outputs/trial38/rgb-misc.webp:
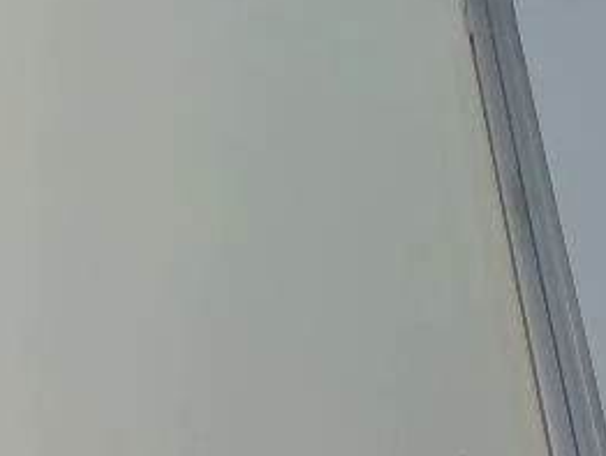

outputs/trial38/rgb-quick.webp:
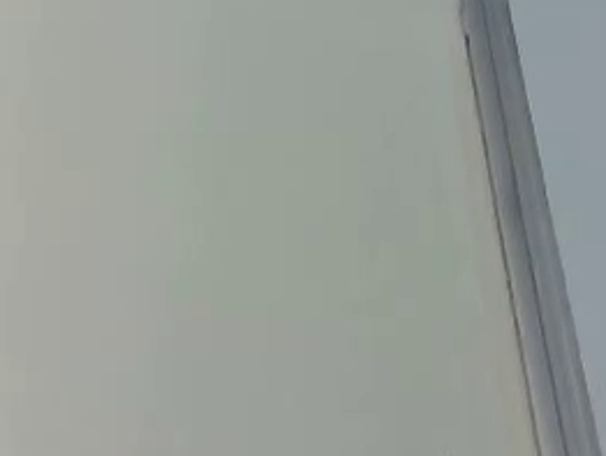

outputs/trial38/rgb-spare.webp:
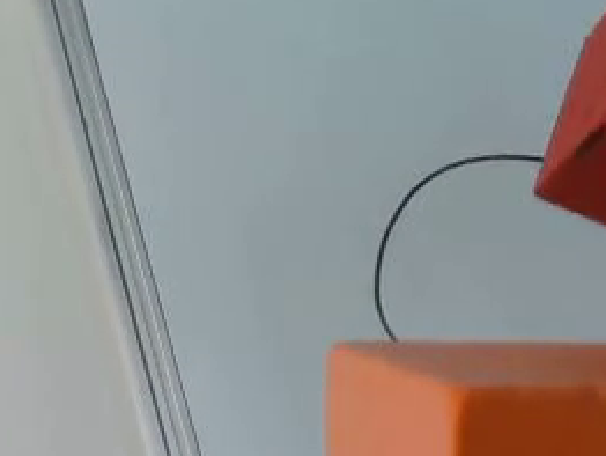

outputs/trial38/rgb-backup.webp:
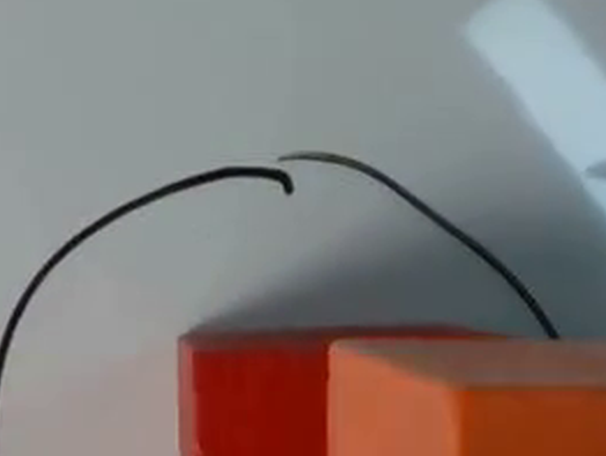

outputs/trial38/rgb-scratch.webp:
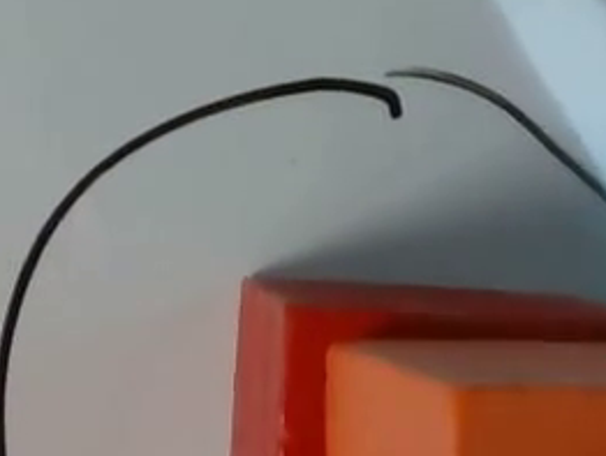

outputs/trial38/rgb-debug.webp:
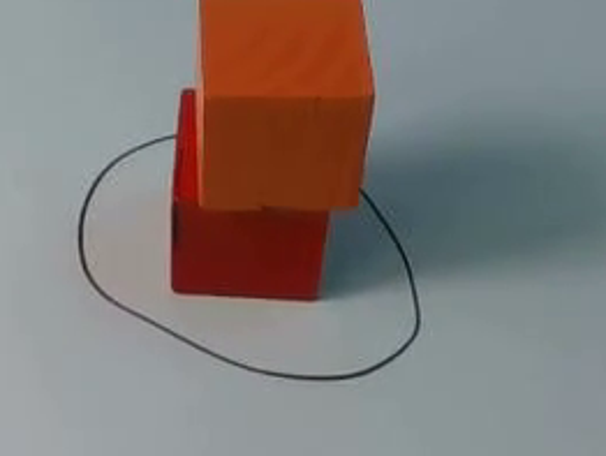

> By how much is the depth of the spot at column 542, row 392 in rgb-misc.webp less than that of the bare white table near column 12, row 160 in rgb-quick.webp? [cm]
7.2cm
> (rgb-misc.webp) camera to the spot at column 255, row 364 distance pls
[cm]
46.7cm
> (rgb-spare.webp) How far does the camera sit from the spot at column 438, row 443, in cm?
10.5cm
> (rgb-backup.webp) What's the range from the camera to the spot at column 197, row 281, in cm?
25.7cm
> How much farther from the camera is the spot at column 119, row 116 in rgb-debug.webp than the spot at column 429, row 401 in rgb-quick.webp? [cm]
7.6cm
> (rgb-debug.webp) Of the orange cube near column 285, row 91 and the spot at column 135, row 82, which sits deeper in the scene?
the spot at column 135, row 82
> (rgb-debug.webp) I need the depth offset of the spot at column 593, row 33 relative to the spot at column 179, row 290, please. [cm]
10.4cm
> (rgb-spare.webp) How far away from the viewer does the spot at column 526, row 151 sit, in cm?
51.7cm
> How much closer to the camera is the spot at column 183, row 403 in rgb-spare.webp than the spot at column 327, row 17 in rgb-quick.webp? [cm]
10.8cm
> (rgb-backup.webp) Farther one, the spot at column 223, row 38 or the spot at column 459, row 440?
the spot at column 223, row 38
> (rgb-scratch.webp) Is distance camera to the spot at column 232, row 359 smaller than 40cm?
yes
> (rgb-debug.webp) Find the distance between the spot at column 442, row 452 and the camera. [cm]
44.4cm
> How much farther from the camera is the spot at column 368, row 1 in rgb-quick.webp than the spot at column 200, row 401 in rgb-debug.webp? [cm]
14.1cm
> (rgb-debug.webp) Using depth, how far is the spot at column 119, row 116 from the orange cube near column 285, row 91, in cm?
14.8cm
